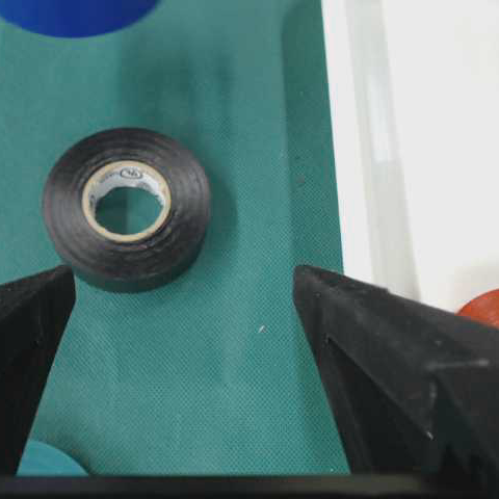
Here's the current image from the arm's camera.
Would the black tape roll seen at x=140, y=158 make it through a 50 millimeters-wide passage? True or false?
False.
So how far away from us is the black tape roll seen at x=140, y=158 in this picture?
28.6 centimeters.
